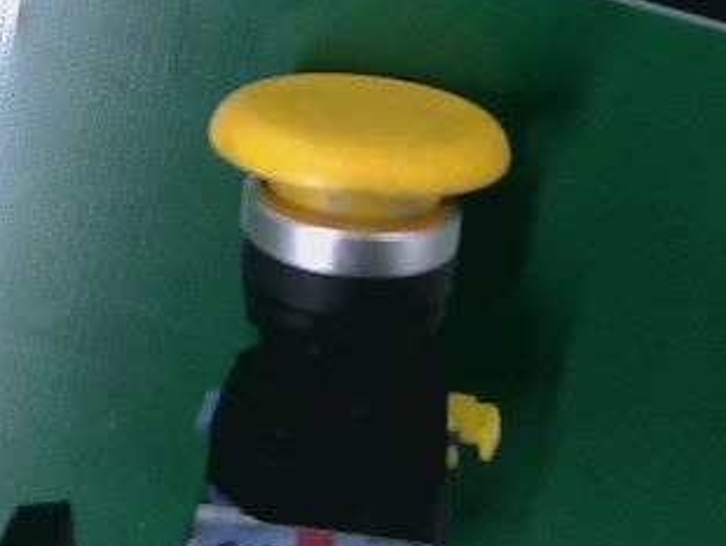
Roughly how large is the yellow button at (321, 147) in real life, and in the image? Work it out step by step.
Real size ≈ 3.8 cm
Endpoints: (216, 147), (509, 147)
Apparent size = 509 - 216 = 293 px
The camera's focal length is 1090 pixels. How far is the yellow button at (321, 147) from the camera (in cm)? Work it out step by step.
Depth = focal length × real size / apparent size = 1090 × 3.8 / 293 = 14.1 cm
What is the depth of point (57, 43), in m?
0.16
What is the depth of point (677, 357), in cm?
16.0
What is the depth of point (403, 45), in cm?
15.7
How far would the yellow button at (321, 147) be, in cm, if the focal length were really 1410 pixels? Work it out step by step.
Depth = focal length × real size / apparent size = 1410 × 3.8 / 293 = 18.3 cm
